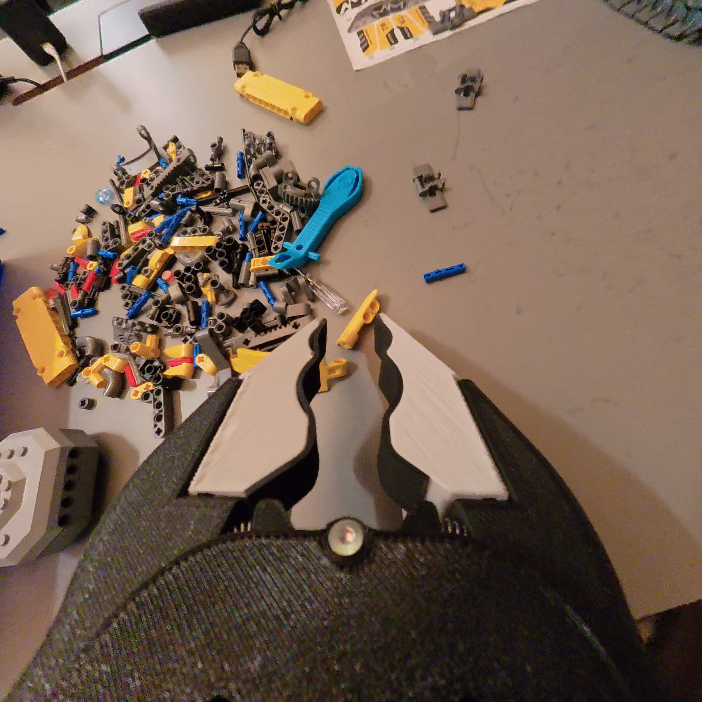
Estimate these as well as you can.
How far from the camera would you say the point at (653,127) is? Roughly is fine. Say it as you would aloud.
eighteen centimetres
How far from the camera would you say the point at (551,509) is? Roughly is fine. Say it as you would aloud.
six centimetres
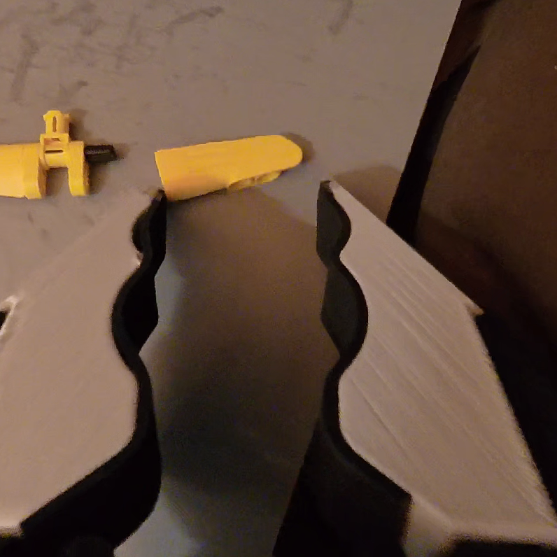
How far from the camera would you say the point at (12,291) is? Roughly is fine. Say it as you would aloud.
fourteen centimetres
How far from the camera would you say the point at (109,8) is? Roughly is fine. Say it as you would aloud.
sixteen centimetres
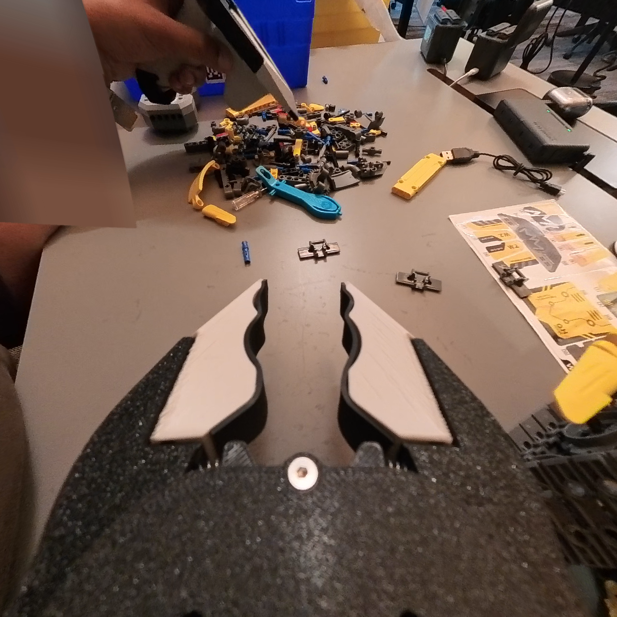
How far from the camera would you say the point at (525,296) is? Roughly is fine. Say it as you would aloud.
twenty-two centimetres
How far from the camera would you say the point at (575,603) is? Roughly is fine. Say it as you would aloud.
four centimetres
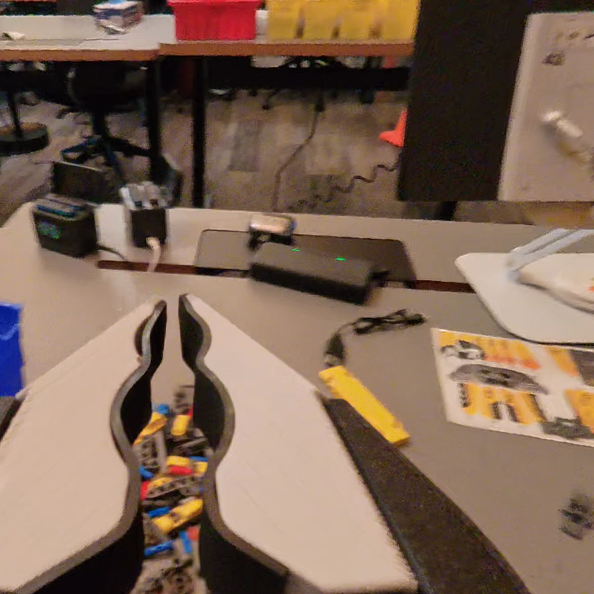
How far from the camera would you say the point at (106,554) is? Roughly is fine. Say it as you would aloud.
six centimetres
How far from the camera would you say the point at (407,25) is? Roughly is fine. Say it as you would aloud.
one hundred sixty-six centimetres
